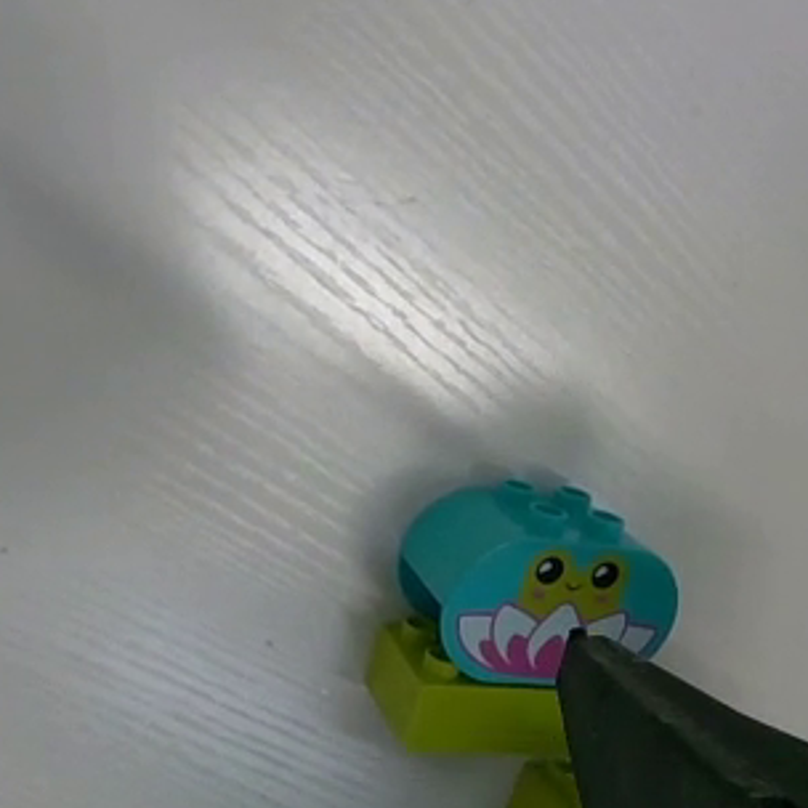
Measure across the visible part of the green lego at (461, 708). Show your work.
Physical size: about 5.2 cm
Edge pixels: (371, 657), (551, 759)
Apparent size = sqrt((551 - 371)^2 + (759 - 657)^2) = 207 px
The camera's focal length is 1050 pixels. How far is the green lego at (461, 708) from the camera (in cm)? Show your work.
Depth = focal length * physical size / apparent size = 1050 * 5.2 / 207 = 26.4 cm
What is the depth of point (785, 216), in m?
0.255
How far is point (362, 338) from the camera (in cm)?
23.9
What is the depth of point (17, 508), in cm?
23.4
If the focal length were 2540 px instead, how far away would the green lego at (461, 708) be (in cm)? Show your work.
Depth = focal length * physical size / apparent size = 2540 * 5.2 / 207 = 63.8 cm
